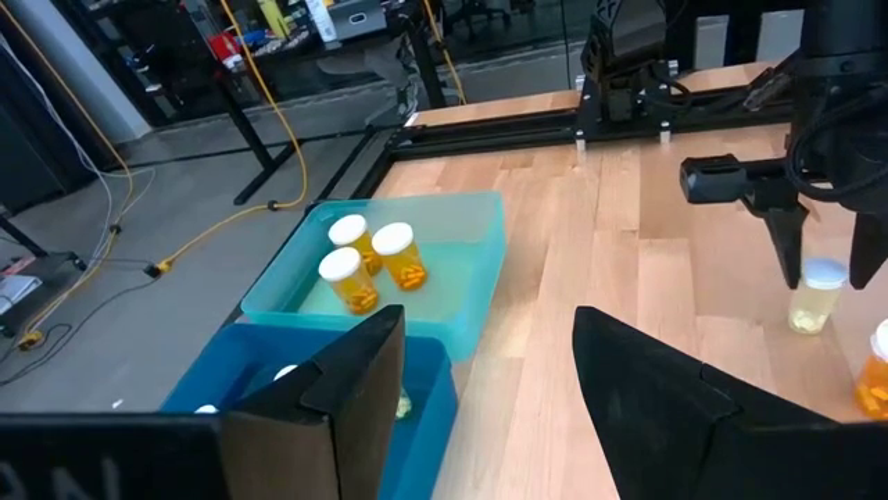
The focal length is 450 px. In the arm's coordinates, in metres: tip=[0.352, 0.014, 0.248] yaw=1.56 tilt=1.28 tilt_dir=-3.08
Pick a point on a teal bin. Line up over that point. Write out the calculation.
Teal bin: pixel (458, 222)
Going straight down, the gripper lands: below the picture
Error right in the picture ≈ -0.051 m
Error up in the picture ≈ 0.371 m
Picture right, in the arm's axes = (cos(yaw), sin(yaw)) = (cos(1.56), sin(1.56)) = (0.011, 1.000)
Picture up, in the arm's axes = (-sin(yaw), cos(yaw)) = (-1.000, 0.011)
Move = error right × picture right + error up × picture up = -0.051 × (0.011, 1.000) + 0.371 × (-1.000, 0.011) = (-0.372, -0.047) m
New position = tip + move = (0.352, 0.014) + (-0.372, -0.047) = (-0.020, -0.033) m
Length of the move = √((-0.372)² + (-0.047)²) = 0.375 m
Lined up before the move (within 0.02 m)? 0.375 ≥ 0.02, so no
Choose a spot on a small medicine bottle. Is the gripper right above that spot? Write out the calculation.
Small medicine bottle: pixel (340, 270)
Going straight down, the gripper lands: below the picture
Error right in the picture ≈ -0.173 m
Error up in the picture ≈ 0.289 m
Picture right, in the arm's axes = (cos(yaw), sin(yaw)) = (cos(1.56), sin(1.56)) = (0.011, 1.000)
Picture up, in the arm's axes = (-sin(yaw), cos(yaw)) = (-1.000, 0.011)
Move = error right × picture right + error up × picture up = -0.173 × (0.011, 1.000) + 0.289 × (-1.000, 0.011) = (-0.291, -0.170) m
New position = tip + move = (0.352, 0.014) + (-0.291, -0.170) = (0.061, -0.156) m
Length of the move = √((-0.291)² + (-0.170)²) = 0.337 m
Lined up (within 0.02 m)? 0.337 ≥ 0.02, so no
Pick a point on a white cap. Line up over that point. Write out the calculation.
White cap: pixel (393, 238)
Going straight down, the gripper lands: below the picture
Error right in the picture ≈ -0.116 m
Error up in the picture ≈ 0.322 m
Picture right, in the arm's axes = (cos(yaw), sin(yaw)) = (cos(1.56), sin(1.56)) = (0.011, 1.000)
Picture up, in the arm's axes = (-sin(yaw), cos(yaw)) = (-1.000, 0.011)
Move = error right × picture right + error up × picture up = -0.116 × (0.011, 1.000) + 0.322 × (-1.000, 0.011) = (-0.323, -0.112) m
New position = tip + move = (0.352, 0.014) + (-0.323, -0.112) = (0.029, -0.098) m
Length of the move = √((-0.323)² + (-0.112)²) = 0.342 m
Lined up before the move (within 0.02 m)? 0.342 ≥ 0.02, so no
